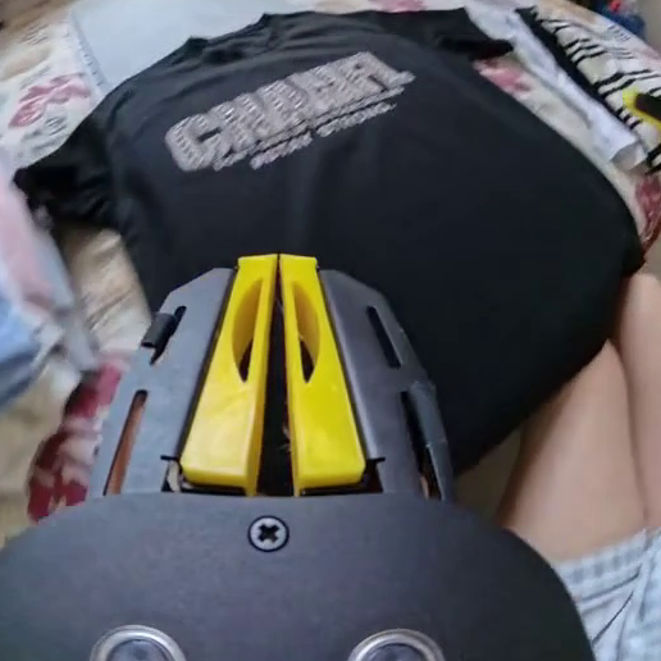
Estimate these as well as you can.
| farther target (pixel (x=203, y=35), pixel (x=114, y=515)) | pixel (x=203, y=35) |
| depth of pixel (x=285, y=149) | 38.5 centimetres |
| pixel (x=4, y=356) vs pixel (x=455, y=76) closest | pixel (x=4, y=356) |
